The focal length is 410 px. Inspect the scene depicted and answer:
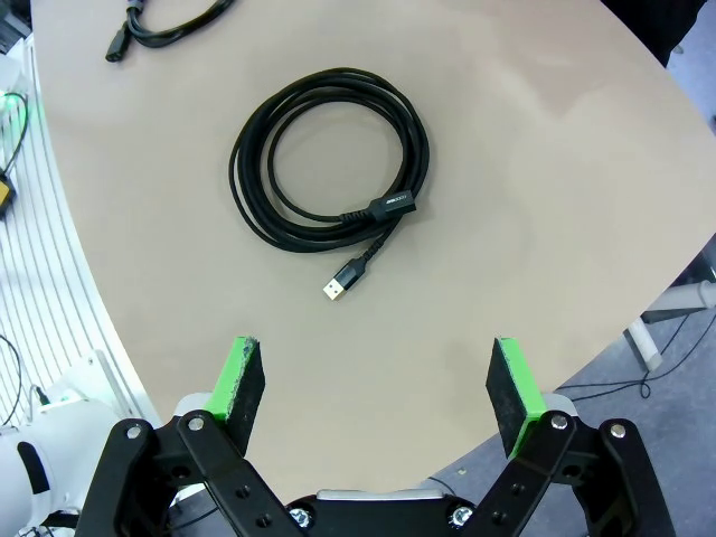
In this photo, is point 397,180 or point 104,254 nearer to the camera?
point 397,180

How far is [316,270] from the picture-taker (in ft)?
1.024

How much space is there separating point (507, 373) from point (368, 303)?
0.190 metres

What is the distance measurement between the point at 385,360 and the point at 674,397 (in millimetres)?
1318

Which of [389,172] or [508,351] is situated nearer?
[508,351]

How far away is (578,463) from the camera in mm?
89

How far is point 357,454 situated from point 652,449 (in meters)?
1.306

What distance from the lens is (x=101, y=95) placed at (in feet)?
1.189

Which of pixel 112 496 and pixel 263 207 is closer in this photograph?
pixel 112 496

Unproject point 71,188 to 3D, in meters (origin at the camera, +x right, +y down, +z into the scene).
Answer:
(-0.312, -0.095, 0.353)

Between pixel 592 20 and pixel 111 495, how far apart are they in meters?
0.486

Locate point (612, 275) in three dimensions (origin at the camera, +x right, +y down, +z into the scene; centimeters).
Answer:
(20.5, 0.0, 28.5)

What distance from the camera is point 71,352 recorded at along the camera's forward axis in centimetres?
49.1

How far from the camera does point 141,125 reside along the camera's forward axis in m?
0.348

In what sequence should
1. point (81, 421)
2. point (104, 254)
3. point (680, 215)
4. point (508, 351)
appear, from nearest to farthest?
point (508, 351)
point (680, 215)
point (104, 254)
point (81, 421)

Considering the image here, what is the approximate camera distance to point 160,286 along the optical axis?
12.87 inches

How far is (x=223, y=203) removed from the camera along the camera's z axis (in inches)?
12.88

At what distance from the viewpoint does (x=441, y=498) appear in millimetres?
75

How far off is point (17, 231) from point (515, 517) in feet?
2.647

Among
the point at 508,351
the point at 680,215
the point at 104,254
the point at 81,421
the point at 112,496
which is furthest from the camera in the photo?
the point at 81,421

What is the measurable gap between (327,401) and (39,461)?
334 mm

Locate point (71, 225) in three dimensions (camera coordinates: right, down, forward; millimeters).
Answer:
(-450, -79, 516)

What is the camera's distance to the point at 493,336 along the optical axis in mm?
292
